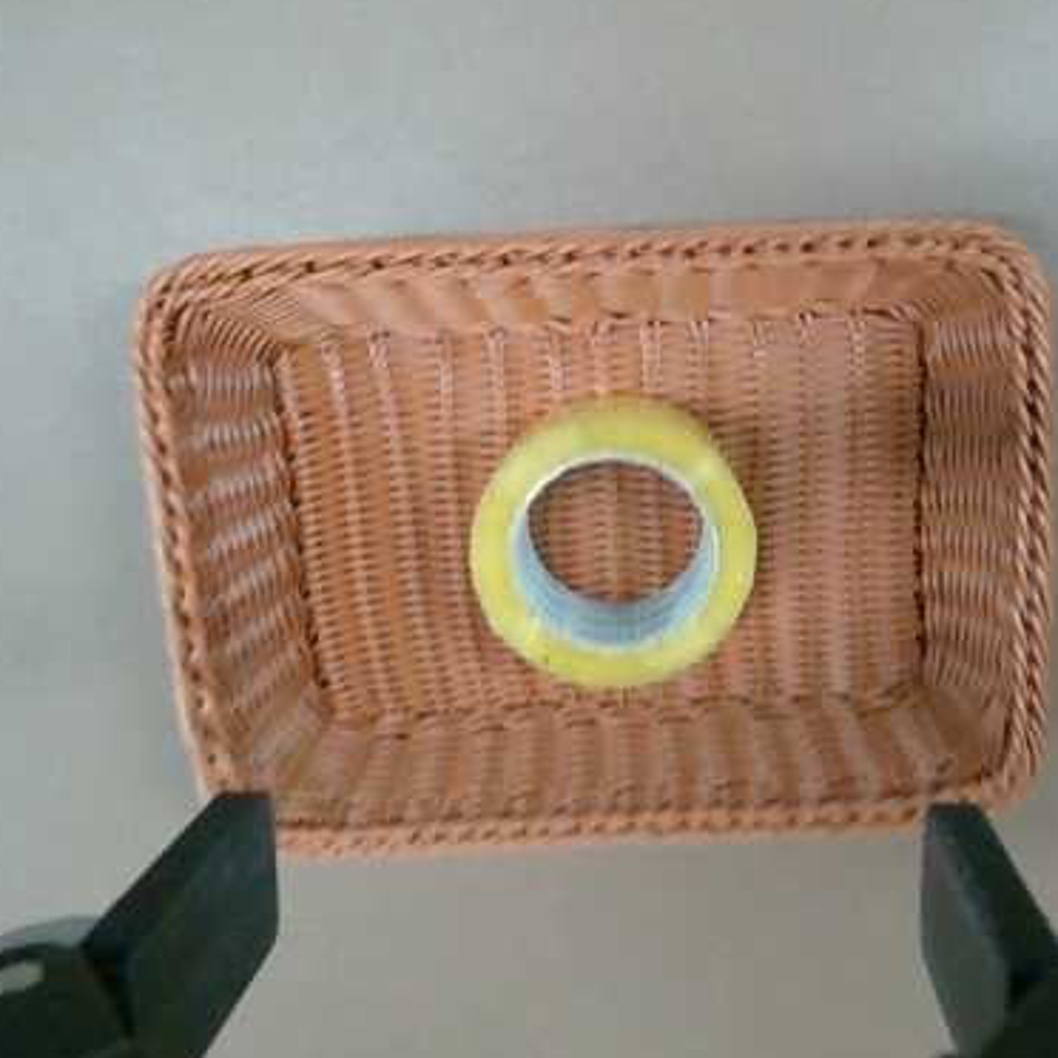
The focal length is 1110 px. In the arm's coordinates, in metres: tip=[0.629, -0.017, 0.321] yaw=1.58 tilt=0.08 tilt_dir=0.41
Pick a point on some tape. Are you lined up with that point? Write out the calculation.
Tape: at (487, 553)
Going straight down, the gripper lands at: (626, 472)
Error right in the image ≈ -0.054 m
Error up in the image ≈ -0.021 m
Image right, in the arm's axes = (cos(yaw), sin(yaw)) = (cos(1.58), sin(1.58)) = (-0.009, 1.000)
Image up, in the arm's axes = (-sin(yaw), cos(yaw)) = (-1.000, -0.009)
Move = error right · image right + error up · image up = -0.054 · (-0.009, 1.000) + (-0.021) · (-1.000, -0.009) = (0.021, -0.054) m
New position = tip + move = (0.629, -0.017) + (0.021, -0.054) = (0.650, -0.071) m
Distance to move = √(0.021² + (-0.054)²) = 0.058 m
Lined up (within 0.02 m)? 0.058 ≥ 0.02, so no
